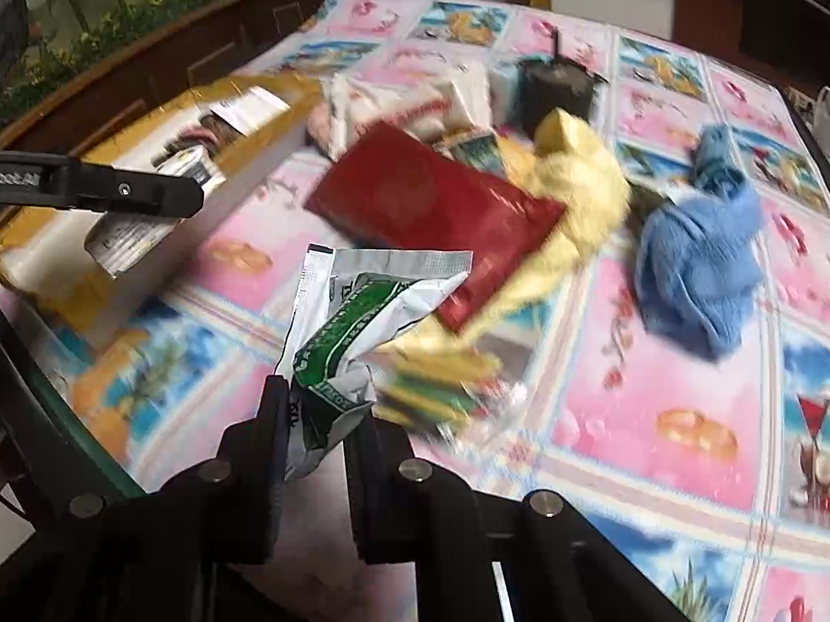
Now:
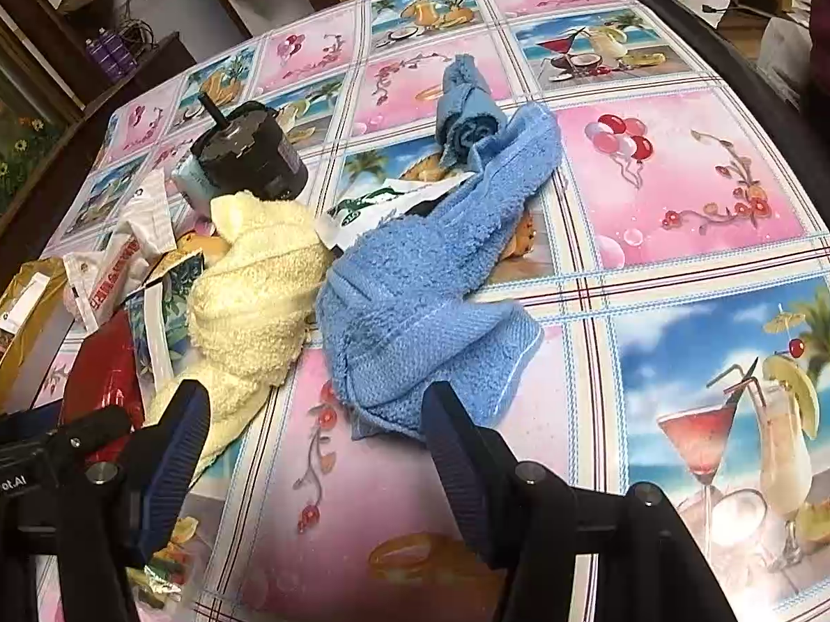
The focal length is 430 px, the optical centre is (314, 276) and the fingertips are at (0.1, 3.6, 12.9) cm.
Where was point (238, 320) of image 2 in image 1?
[593, 195]
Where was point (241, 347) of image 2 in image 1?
[588, 214]
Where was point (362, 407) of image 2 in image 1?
[691, 298]
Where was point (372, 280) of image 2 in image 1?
[707, 222]
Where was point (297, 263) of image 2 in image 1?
[621, 189]
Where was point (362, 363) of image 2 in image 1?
[701, 267]
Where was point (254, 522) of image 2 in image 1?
[563, 372]
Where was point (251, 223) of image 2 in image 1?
[595, 143]
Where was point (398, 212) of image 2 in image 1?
[698, 194]
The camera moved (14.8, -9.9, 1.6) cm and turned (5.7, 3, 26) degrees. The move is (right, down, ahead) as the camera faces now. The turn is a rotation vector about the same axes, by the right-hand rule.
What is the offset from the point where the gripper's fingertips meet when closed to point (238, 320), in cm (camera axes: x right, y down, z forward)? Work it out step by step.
Match in image 1: (593, 195)
Lens distortion: too large to triangulate
Depth ≈ 18.5 cm
Right of the camera = (x − centre x) × depth / focal length = (238 − 314) × 18.5 / 430 = -3.3 cm
Down from the camera = (y − centre y) × depth / focal length = (320 − 276) × 18.5 / 430 = 1.9 cm
From the fingertips = (right, down, depth) − fingertips = (-3.3, 1.9, 18.5) − (0.1, 3.6, 12.9) = (-3.4, -1.7, 5.6) cm
Between the fingers? no
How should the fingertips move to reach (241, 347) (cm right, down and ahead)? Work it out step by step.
Match in image 1: (588, 214)
Lens distortion: too large to triangulate
Depth ≈ 18.4 cm
Right of the camera = (x − centre x) × depth / focal length = (241 − 314) × 18.4 / 430 = -3.1 cm
Down from the camera = (y − centre y) × depth / focal length = (347 − 276) × 18.4 / 430 = 3.0 cm
From the fingertips = (right, down, depth) − fingertips = (-3.1, 3.0, 18.4) − (0.1, 3.6, 12.9) = (-3.2, -0.6, 5.5) cm
Between the fingers? no
